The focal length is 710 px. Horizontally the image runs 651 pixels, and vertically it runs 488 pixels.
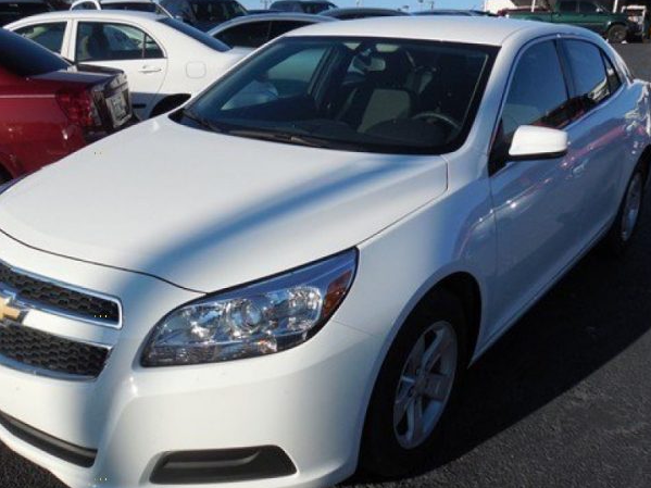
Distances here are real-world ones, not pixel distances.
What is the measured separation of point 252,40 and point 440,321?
9397 mm

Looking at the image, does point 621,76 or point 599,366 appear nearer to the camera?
point 599,366

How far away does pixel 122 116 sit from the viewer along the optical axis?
5734 mm

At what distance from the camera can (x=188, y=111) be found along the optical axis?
371cm

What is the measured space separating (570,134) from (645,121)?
1.72m

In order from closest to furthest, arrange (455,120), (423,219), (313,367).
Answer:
(313,367) → (423,219) → (455,120)

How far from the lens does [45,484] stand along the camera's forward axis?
2585 mm

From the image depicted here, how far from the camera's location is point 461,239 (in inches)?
102

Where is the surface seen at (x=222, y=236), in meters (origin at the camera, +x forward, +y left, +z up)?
(2.27, 0.33, 0.02)

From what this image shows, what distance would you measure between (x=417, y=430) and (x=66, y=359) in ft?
4.32

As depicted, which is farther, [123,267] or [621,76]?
[621,76]

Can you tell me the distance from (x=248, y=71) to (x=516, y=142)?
1.63m

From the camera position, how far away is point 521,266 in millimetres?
3162

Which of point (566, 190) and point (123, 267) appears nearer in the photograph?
point (123, 267)

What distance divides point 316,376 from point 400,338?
1.23ft

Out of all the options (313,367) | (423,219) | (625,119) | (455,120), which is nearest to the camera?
(313,367)

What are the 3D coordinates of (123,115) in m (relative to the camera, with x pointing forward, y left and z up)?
(5.77, 1.65, 1.05)

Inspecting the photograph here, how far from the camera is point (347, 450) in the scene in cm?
225

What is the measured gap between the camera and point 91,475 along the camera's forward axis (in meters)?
2.14

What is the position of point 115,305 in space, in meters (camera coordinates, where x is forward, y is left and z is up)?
(2.06, 0.62, -0.18)

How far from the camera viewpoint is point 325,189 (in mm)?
2584

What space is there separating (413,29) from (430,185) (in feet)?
4.35

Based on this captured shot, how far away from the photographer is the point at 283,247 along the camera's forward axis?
7.30 feet
